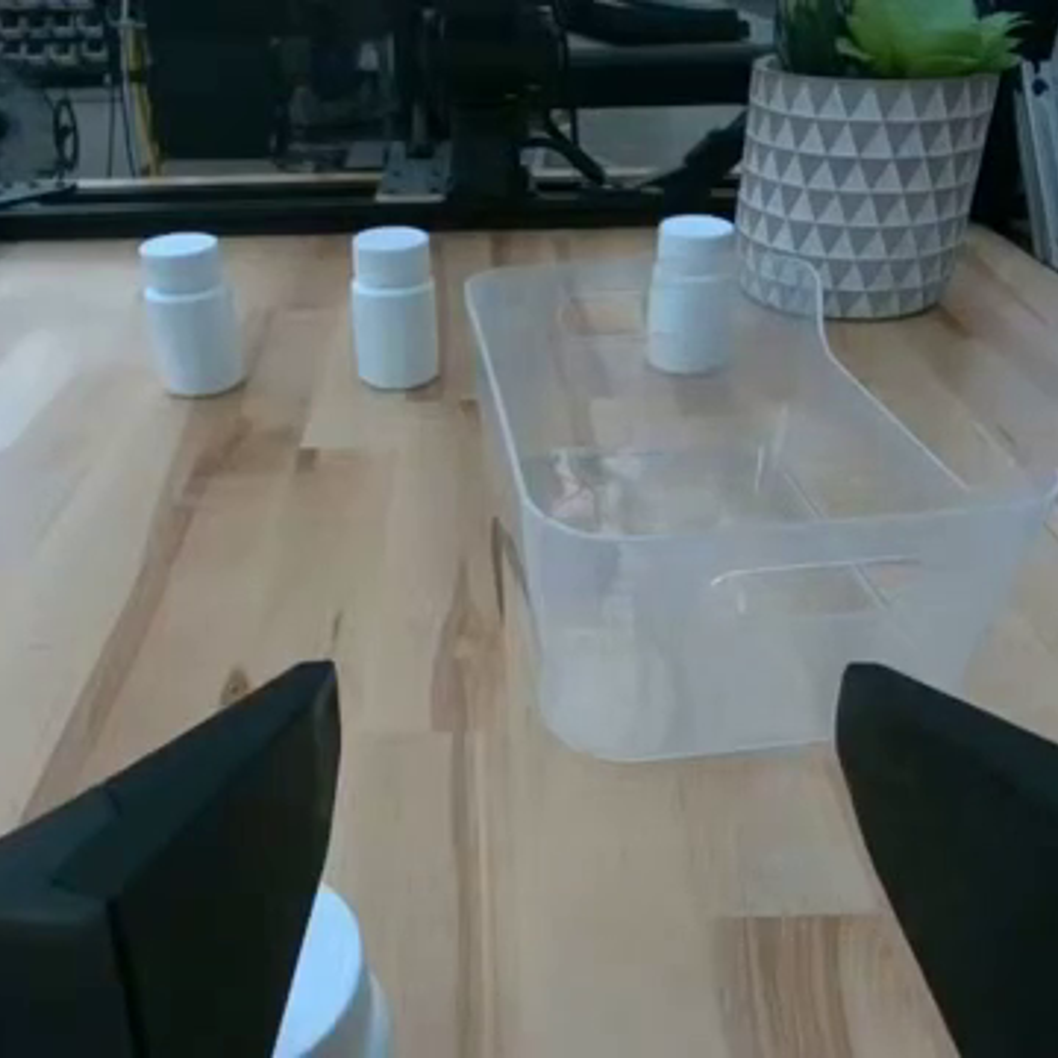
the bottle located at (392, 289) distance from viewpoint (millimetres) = 472
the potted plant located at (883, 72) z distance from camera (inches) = 22.5
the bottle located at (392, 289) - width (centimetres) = 4.0
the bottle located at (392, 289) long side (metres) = 0.082
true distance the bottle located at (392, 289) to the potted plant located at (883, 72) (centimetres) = 34.0
